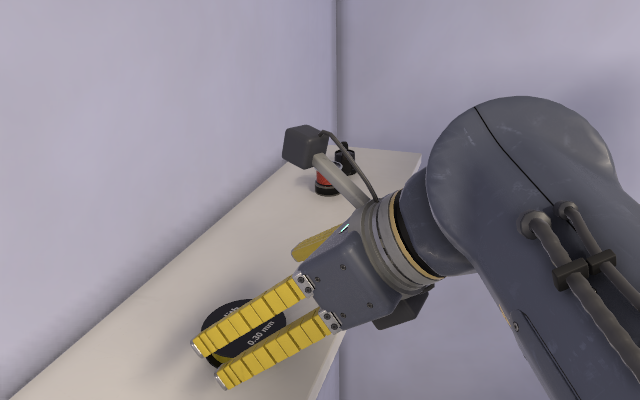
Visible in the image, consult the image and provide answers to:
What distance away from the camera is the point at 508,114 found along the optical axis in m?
0.23

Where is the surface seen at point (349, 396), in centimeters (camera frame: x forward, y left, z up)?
(155.2, -10.1, -67.0)

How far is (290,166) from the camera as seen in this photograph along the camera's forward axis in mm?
852

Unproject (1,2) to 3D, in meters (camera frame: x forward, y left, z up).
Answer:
(0.340, 0.238, 0.147)

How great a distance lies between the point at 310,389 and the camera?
38.4 centimetres

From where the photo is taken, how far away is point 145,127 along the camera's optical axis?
501 millimetres

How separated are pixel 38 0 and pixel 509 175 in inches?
15.02

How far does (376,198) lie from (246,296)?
25.4 centimetres

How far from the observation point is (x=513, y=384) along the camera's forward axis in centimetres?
129.9

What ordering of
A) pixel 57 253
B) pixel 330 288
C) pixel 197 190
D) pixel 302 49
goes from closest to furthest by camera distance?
1. pixel 330 288
2. pixel 57 253
3. pixel 197 190
4. pixel 302 49

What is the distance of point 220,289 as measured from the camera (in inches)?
20.20

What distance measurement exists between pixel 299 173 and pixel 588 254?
0.67 m

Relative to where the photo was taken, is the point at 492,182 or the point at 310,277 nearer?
the point at 492,182

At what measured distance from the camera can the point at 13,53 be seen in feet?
1.16

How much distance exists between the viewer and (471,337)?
1.28m

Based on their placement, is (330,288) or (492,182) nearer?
(492,182)

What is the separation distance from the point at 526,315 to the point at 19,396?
1.347 feet

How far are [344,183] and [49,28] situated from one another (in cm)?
28.4

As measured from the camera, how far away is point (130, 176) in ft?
1.60

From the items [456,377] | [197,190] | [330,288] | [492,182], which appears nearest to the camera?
[492,182]

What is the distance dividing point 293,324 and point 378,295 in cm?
7.6

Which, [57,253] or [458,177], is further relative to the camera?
[57,253]

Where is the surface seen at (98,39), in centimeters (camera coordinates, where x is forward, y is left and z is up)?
(42.7, 20.8, 15.1)
